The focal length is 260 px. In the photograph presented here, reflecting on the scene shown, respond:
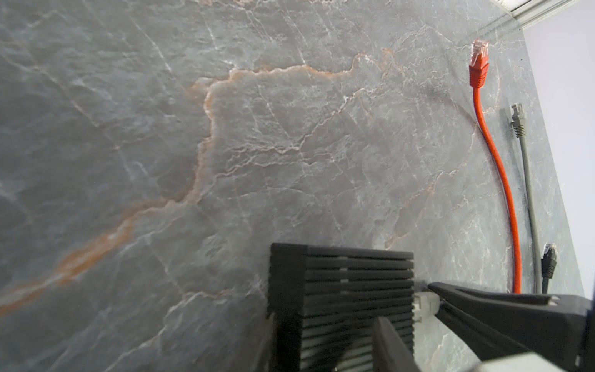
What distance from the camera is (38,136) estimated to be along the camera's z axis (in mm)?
82

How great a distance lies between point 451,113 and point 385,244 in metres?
0.154

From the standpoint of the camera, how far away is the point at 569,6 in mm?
446

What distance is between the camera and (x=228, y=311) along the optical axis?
10.0cm

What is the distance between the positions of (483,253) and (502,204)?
0.079 meters

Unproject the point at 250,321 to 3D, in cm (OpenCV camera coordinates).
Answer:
(-1.8, 5.0, 10.4)

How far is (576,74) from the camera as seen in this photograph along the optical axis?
1.487 ft

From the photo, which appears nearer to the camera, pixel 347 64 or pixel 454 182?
pixel 347 64

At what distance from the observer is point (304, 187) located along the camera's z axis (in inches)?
5.10

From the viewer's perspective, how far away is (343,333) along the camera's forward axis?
0.308 ft

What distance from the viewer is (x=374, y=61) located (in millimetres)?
177

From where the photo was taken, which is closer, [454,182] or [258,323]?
[258,323]

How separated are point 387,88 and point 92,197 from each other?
0.174 metres

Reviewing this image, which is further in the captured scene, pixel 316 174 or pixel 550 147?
pixel 550 147

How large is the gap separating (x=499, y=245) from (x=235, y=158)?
278 mm

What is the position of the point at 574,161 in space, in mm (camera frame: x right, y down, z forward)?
(560, -46, 475)

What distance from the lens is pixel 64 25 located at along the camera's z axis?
89 mm

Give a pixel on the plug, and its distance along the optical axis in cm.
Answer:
(423, 304), 14.1 cm
